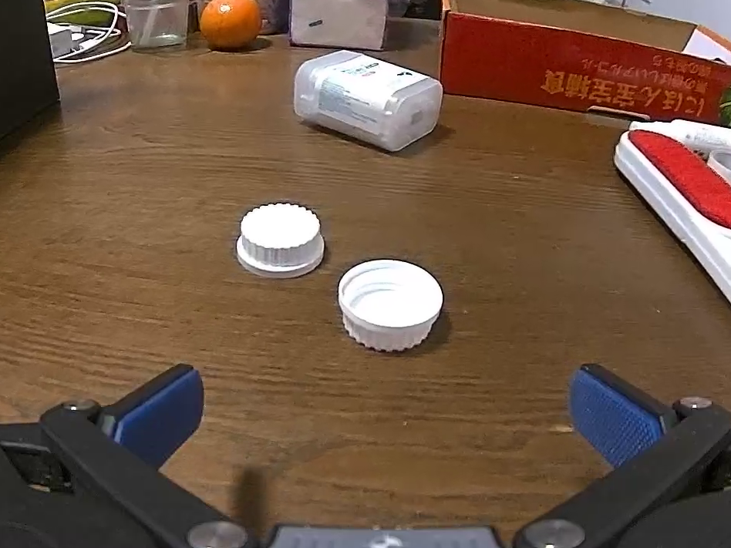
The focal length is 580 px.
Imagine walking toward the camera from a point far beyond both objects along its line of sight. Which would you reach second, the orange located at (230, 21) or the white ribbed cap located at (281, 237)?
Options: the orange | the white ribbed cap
the white ribbed cap
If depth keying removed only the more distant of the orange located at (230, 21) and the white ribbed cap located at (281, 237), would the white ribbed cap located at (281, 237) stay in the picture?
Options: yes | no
yes
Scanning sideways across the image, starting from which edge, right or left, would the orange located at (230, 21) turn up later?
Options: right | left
right
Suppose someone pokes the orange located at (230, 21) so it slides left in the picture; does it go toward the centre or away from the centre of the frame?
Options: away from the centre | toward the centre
away from the centre
